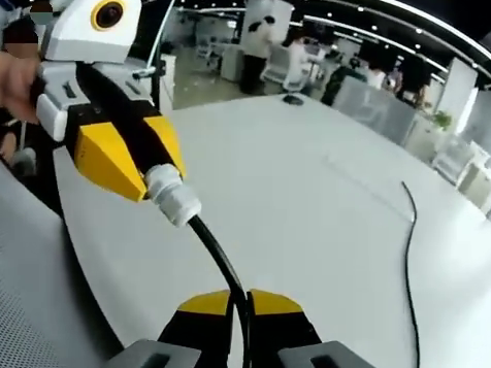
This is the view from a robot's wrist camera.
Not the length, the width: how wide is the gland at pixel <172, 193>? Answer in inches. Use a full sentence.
Edge to edge, the gland at pixel <172, 193> spans 0.7 in.
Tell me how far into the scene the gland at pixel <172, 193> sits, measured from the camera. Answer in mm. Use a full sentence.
The gland at pixel <172, 193> lies at roughly 104 mm from the camera.
